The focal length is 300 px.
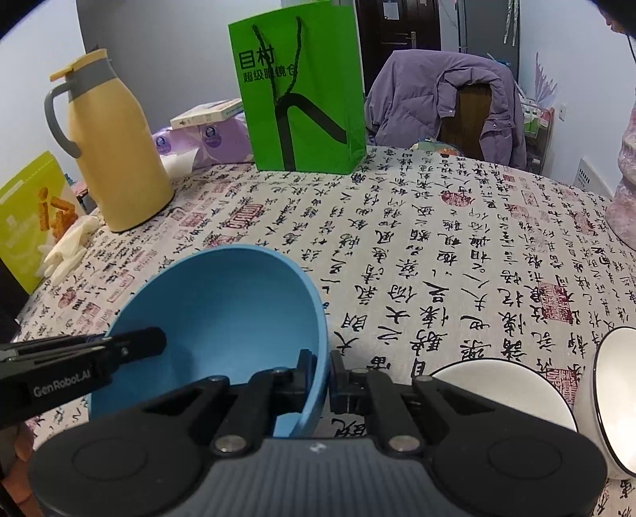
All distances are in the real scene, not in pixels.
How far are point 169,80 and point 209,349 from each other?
11.768 feet

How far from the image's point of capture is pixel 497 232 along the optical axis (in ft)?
0.994

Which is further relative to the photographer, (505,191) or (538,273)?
(505,191)

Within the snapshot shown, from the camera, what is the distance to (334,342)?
0.235 m

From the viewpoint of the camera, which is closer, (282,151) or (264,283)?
(264,283)

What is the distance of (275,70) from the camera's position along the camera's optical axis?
1.116ft

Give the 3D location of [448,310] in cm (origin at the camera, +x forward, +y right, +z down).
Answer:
(24.0, 11.3, 2.0)

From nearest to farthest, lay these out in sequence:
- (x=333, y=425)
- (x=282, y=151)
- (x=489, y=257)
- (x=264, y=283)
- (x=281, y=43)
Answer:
(x=264, y=283)
(x=333, y=425)
(x=489, y=257)
(x=281, y=43)
(x=282, y=151)

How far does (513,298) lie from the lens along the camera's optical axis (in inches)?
9.33

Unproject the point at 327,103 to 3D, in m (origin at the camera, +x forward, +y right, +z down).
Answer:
(0.359, 0.012, -0.257)

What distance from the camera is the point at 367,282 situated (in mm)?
274

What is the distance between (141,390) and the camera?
15.1 centimetres

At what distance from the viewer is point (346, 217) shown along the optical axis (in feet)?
1.151

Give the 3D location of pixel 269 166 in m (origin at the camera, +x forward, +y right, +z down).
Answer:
(0.471, -0.084, -0.205)

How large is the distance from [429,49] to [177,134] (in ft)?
14.362

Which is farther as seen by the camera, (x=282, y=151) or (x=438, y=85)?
(x=438, y=85)

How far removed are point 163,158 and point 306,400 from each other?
1.977 feet

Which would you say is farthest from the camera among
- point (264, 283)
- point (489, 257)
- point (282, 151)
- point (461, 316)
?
point (282, 151)

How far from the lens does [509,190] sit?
36.7 centimetres

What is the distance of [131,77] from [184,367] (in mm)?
4137

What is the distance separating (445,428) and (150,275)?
361mm

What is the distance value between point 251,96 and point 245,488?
1.597 feet

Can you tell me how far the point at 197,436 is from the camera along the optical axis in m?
0.061
